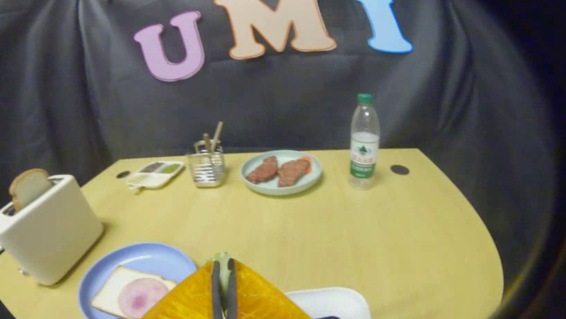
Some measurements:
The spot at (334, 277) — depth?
0.285 metres
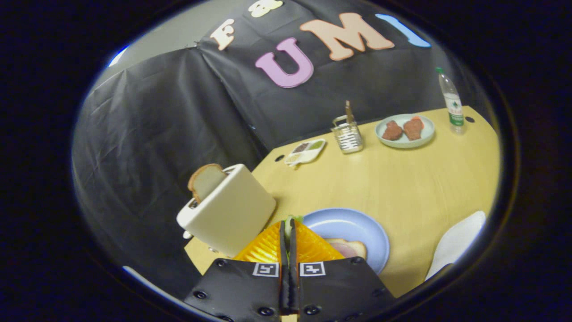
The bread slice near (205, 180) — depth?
0.260 metres
